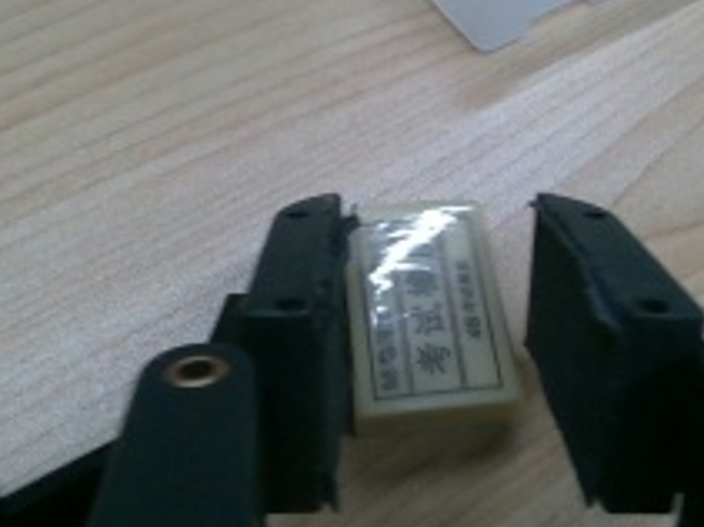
Nearer to camera: the spot at <612, 421>, or the spot at <438, 285>? -> spot at <612, 421>
How far into the scene is the spot at <698, 358>, counting from the camera, in centimetres? -> 6.9
Distance between the spot at <388, 248> and the spot at <698, 358> please
Give it in centimetres. -> 4.9
Please tell me the depth of the spot at <388, 248> as seen from the camera. Give it in centimetres. -> 10.8
